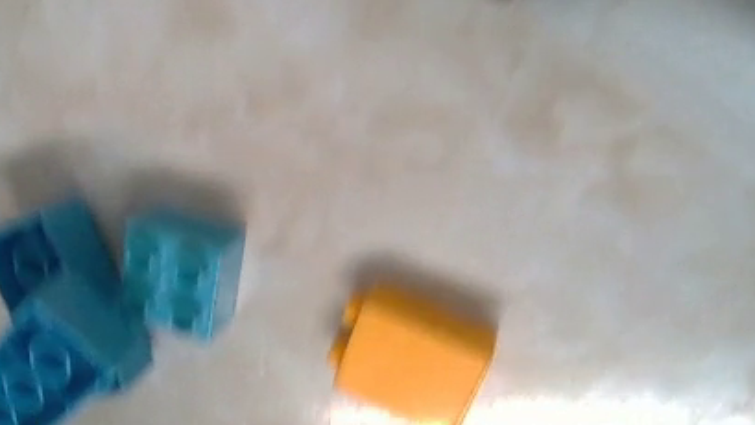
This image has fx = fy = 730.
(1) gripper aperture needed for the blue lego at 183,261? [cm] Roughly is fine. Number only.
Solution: 3
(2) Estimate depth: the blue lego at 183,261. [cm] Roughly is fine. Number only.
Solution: 21
